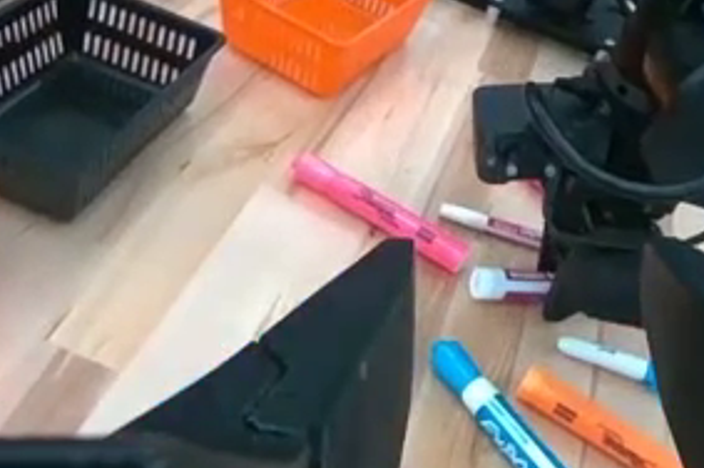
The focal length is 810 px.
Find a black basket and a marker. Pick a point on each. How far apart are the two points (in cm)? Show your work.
Black basket: pixel (41, 98), depth ≈ 48.6 cm
Marker: pixel (444, 247), depth ≈ 47.2 cm
Difference across the image ≈ 26.0 cm
Depth difference = 48.6 − 47.2 = 1.4 cm
Total distance = √(difference across the image² + depth difference²) = √(26.0² + 1.4²) = 26.0 cm
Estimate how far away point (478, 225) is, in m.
0.510
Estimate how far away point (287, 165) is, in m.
0.508
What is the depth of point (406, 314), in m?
0.091
